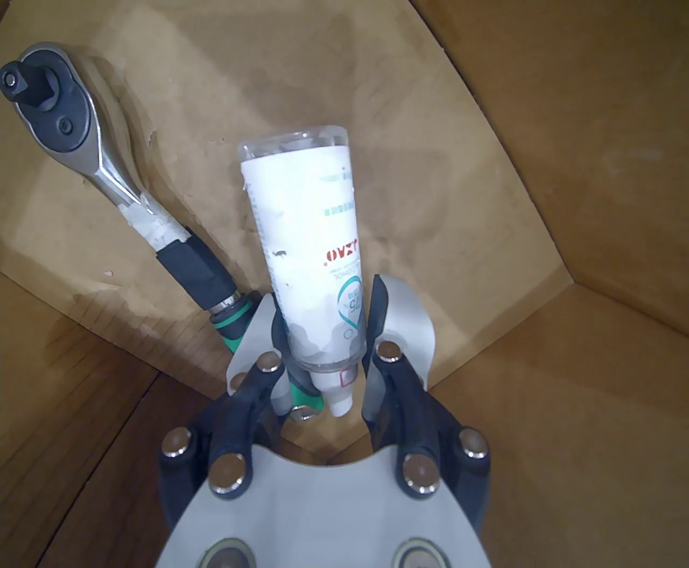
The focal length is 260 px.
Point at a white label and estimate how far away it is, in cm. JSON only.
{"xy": [302, 192], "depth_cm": 8.6}
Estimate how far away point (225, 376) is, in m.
0.161
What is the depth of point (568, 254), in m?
0.146
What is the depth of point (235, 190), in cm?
11.7
